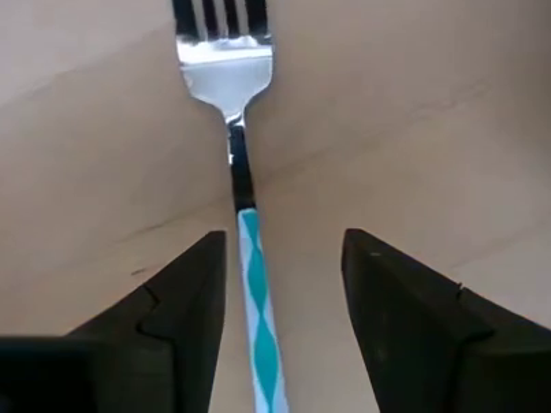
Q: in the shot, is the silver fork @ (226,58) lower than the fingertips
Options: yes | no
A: no
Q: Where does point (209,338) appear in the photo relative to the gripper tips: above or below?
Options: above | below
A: below
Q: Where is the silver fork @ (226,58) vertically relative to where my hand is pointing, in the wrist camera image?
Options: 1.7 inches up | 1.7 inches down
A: 1.7 inches up
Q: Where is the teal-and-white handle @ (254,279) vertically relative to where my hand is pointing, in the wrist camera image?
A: 0.6 inches down
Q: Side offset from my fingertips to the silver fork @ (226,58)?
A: 0.5 inches to the left
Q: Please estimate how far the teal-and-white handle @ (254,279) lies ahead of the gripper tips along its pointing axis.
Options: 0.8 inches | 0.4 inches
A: 0.4 inches
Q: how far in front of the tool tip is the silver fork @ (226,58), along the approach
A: 0.8 inches
